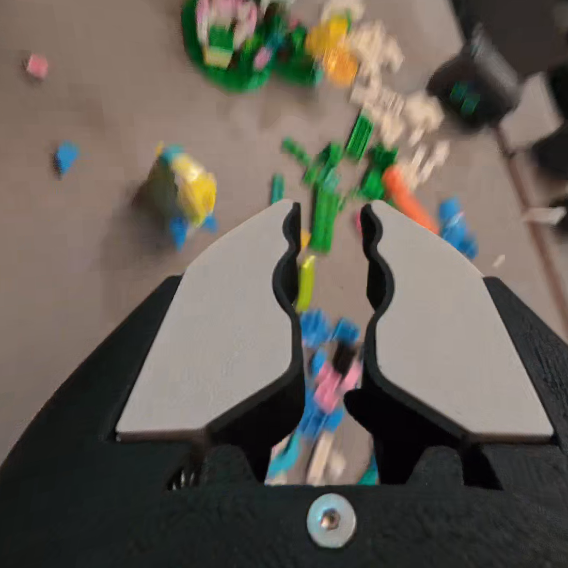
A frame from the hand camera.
- How far into the scene is point (531, 75), counting from the camera?
1) 270 mm 2) 483 mm
- 2)
- Checking: how far is point (120, 133) from my camera right now?
1) 246 mm 2) 377 mm
- 1)
- If you measured from the camera, would point (100, 450) or point (111, 237) be closer?
1) point (100, 450) 2) point (111, 237)
- 1)
- Let me know the depth of point (267, 130).
1) 145 mm 2) 293 mm
- 2)
